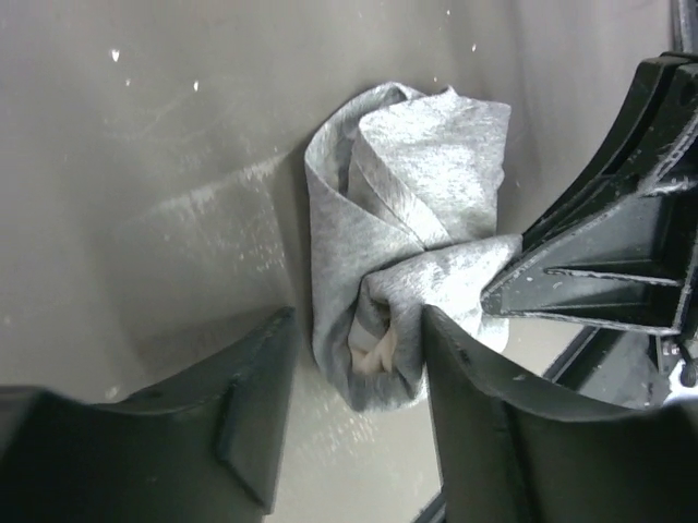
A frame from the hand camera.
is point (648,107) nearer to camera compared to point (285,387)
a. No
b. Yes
a
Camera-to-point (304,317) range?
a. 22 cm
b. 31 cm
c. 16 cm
c
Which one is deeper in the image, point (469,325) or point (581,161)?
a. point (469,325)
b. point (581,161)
b
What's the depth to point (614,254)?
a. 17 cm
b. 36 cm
a
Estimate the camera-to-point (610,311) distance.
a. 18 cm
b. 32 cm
a
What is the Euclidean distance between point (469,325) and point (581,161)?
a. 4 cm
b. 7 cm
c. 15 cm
c
